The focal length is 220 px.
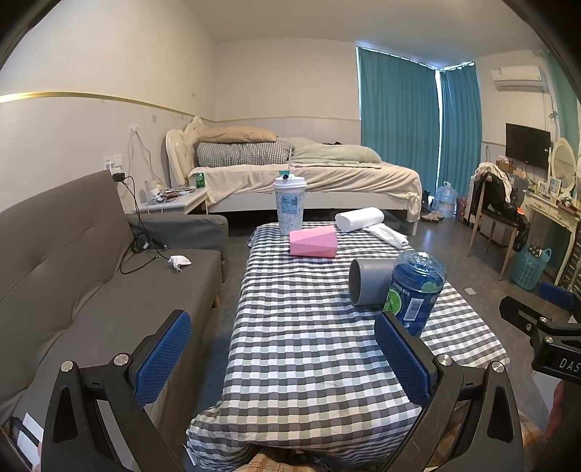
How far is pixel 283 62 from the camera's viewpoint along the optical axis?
93.98 inches

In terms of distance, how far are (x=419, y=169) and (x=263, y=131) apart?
2.779 meters

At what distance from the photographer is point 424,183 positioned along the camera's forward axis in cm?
314.2

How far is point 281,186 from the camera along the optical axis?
1.760 ft

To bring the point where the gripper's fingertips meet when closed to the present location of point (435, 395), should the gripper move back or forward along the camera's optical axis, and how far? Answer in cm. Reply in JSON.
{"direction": "back", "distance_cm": 8.4}

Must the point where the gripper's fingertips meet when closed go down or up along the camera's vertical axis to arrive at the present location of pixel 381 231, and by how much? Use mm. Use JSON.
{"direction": "up", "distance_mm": 82}

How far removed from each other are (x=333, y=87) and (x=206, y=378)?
3.543 meters

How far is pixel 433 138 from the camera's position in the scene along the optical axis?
110.36 inches

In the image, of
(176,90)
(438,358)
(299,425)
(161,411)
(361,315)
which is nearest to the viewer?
(438,358)

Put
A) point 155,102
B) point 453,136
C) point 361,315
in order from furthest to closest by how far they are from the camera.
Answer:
1. point 453,136
2. point 155,102
3. point 361,315

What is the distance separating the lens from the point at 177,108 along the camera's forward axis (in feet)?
5.262

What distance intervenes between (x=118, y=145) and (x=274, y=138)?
4.233 feet

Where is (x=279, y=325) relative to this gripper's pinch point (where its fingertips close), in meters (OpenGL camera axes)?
(-0.003, -0.070, -0.164)

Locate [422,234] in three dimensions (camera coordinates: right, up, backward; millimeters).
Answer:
(1369, 138, -1867)

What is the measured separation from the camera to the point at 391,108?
2650mm

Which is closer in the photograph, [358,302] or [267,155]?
[358,302]

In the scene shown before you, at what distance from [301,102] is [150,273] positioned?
2.988 metres

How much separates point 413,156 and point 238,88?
2892mm

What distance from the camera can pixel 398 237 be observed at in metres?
0.498

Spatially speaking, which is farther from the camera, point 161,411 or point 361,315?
point 161,411

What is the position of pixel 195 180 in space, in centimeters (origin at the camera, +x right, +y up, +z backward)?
(-68.0, 54.0, -161.0)

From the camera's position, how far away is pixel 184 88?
166.0 cm

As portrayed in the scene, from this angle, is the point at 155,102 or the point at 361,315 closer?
the point at 361,315

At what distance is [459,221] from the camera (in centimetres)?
227.9

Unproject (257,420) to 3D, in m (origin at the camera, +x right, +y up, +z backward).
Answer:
(-0.023, -0.165, -0.167)

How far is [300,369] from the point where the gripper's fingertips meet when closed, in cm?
14.2

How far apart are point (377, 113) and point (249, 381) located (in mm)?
3636
